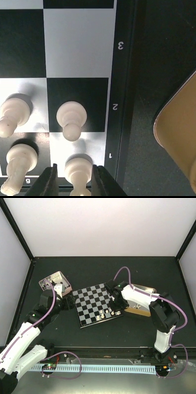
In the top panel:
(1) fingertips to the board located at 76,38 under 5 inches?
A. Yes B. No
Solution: A.
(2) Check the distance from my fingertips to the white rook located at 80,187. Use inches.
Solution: 0.4 inches
